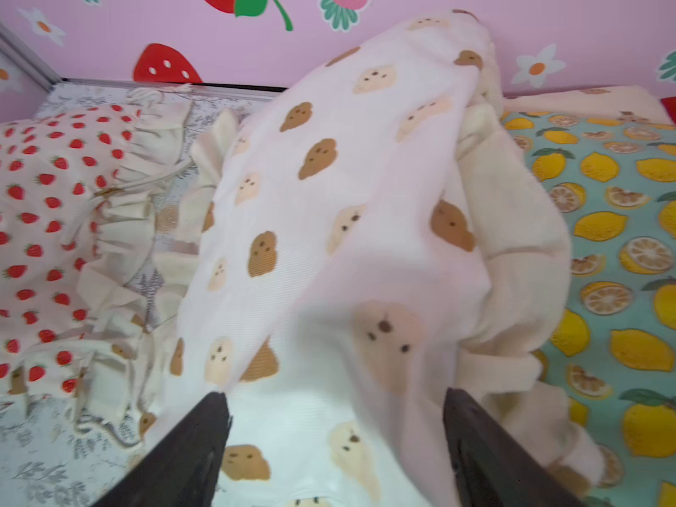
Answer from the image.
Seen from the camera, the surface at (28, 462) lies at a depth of 33.9cm.
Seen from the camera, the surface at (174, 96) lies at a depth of 53.0cm.
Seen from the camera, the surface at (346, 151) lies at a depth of 20.5cm.
